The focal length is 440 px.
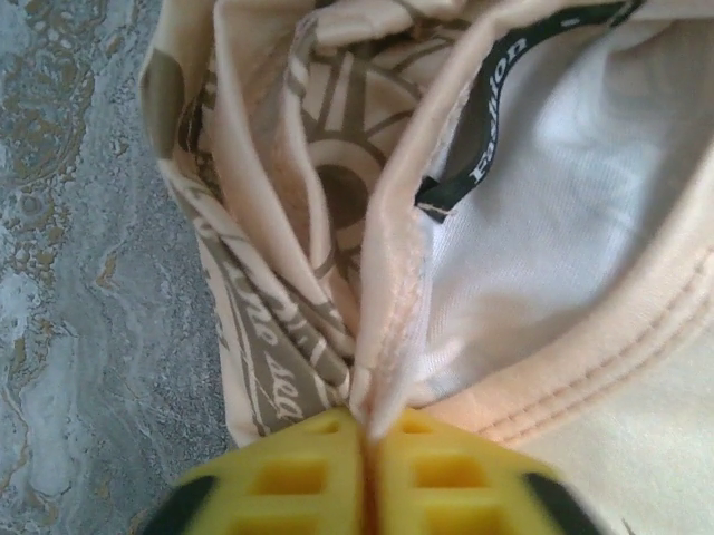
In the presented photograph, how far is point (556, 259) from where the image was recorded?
0.075 meters

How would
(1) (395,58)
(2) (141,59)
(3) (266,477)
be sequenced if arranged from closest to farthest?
1. (3) (266,477)
2. (1) (395,58)
3. (2) (141,59)

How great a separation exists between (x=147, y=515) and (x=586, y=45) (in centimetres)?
14.0

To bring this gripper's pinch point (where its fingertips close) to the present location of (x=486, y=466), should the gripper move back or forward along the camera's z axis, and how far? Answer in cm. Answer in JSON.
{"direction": "back", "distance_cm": 2.8}

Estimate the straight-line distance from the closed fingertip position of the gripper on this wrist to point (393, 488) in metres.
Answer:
0.033

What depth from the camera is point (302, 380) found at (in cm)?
8.0

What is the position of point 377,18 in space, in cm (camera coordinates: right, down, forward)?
(0.3, -4.7, 8.3)

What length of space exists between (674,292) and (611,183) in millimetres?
20

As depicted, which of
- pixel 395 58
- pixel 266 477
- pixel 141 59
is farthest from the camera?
pixel 141 59

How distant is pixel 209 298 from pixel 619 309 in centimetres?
8.6

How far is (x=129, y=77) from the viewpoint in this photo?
0.359ft

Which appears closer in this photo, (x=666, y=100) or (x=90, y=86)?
(x=666, y=100)

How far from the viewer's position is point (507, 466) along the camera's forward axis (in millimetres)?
65

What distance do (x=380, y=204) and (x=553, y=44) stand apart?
0.157ft

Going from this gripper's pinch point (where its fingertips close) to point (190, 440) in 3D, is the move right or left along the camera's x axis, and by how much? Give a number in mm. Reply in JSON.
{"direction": "left", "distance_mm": 43}

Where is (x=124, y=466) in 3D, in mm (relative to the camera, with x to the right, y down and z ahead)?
(-58, 48, 106)

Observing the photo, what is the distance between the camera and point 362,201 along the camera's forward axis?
0.086 meters

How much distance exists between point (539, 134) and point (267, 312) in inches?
2.26

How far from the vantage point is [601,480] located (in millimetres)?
79

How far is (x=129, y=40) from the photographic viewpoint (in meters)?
0.110

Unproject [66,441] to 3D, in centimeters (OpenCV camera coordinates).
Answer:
(-7.4, 4.3, 10.7)

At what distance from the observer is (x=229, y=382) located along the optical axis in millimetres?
96

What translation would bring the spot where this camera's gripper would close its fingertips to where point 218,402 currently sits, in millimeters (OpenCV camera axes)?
(-36, -3, 11)

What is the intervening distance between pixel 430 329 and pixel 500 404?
0.060 ft

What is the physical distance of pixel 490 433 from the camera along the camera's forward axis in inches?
3.15

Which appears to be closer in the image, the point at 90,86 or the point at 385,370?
the point at 385,370

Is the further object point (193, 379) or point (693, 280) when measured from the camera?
point (193, 379)
